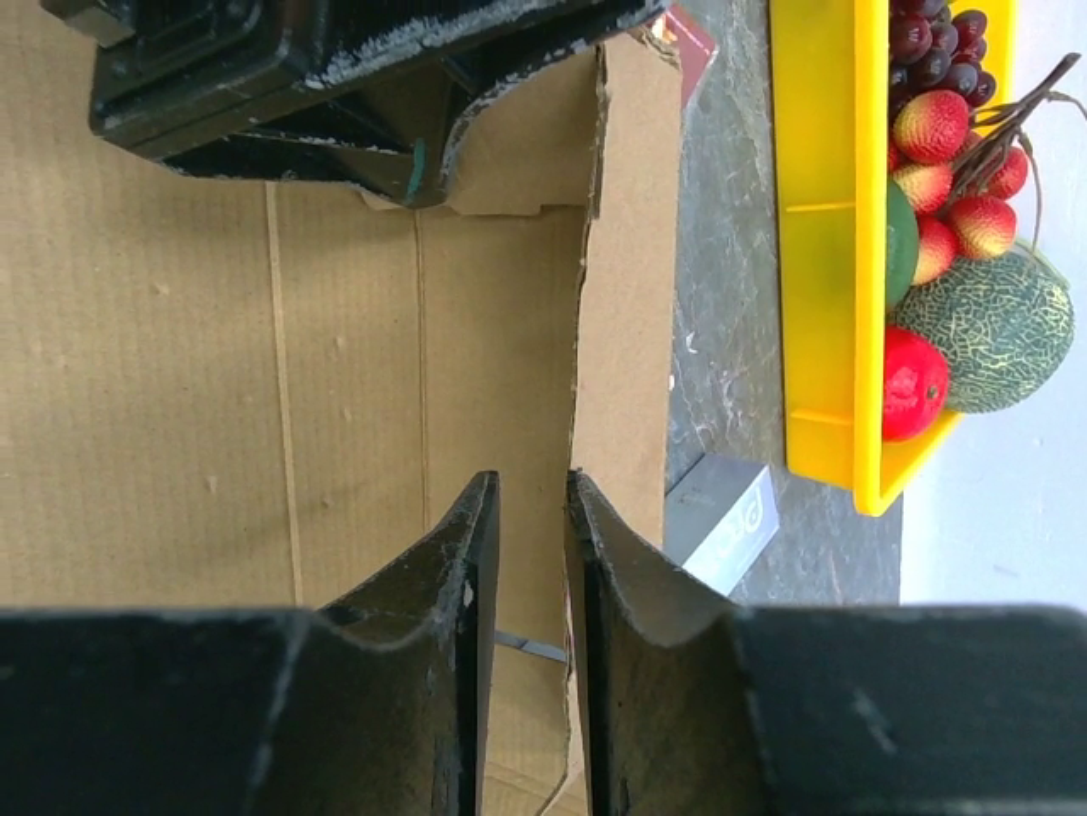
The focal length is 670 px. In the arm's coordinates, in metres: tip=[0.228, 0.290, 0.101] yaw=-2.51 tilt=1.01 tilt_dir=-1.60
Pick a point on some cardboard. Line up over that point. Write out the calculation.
Cardboard: at (262, 378)
Going straight down, the gripper lands at: (339, 438)
Error right in the picture ~ -0.023 m
Error up in the picture ~ 0.021 m
Picture right, in the arm's axes = (cos(yaw), sin(yaw)) = (cos(-2.51), sin(-2.51)) = (-0.807, -0.590)
Picture up, in the arm's axes = (-sin(yaw), cos(yaw)) = (0.590, -0.807)
Move = error right * picture right + error up * picture up = -0.023 * (-0.807, -0.590) + 0.021 * (0.590, -0.807) = (0.031, -0.003) m
Target = tip + move = (0.228, 0.290) + (0.031, -0.003) = (0.259, 0.287) m
Distance to move = sqrt(0.031**2 + (-0.003)**2) = 0.031 m
Lined up already (within 0.02 m)? 0.031 >= 0.02, so no
